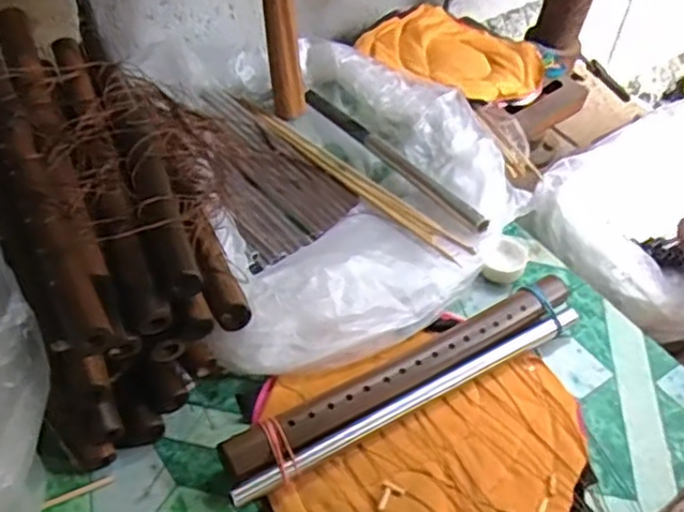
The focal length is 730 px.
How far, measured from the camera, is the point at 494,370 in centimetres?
43.1

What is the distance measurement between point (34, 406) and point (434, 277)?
234 millimetres

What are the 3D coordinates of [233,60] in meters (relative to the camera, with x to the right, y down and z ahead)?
(-0.090, -0.163, 0.610)

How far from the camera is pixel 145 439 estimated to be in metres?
0.383

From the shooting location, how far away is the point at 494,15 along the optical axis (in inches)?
35.25

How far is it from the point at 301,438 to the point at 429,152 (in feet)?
0.837

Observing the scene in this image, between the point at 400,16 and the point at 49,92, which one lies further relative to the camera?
the point at 400,16

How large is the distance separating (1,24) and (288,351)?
282 millimetres

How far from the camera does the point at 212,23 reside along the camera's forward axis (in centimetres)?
64.5

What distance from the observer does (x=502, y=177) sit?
1.708ft

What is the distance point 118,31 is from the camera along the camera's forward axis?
1.940ft

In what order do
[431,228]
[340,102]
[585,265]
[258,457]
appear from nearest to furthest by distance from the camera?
[258,457] < [431,228] < [585,265] < [340,102]

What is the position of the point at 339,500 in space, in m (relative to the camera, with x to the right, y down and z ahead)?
(-0.001, 0.123, 0.370)

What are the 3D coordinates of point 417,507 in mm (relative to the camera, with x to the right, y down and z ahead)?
(38, 126, 368)

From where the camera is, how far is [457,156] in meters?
0.530

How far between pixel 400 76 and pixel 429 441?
1.054 ft

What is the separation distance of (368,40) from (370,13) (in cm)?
7.3

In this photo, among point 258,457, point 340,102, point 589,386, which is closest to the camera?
point 258,457

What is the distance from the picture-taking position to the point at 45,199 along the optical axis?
1.182ft

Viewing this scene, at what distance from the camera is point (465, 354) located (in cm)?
41.9

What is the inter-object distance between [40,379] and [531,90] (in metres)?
0.519

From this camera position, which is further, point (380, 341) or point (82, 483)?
point (380, 341)

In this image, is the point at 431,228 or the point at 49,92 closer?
the point at 49,92
